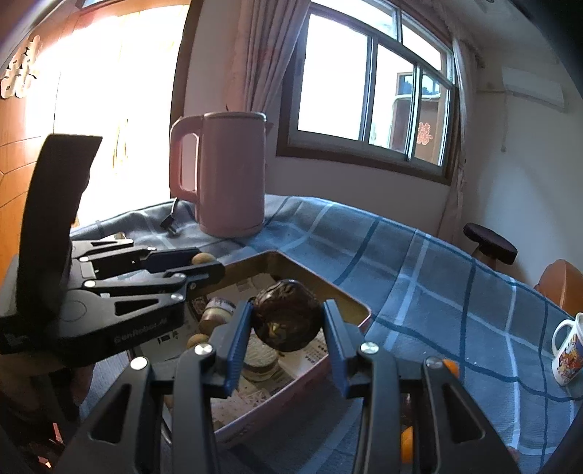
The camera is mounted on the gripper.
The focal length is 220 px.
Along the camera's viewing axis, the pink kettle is 0.377 meters out.
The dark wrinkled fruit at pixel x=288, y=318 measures 0.036 meters across.
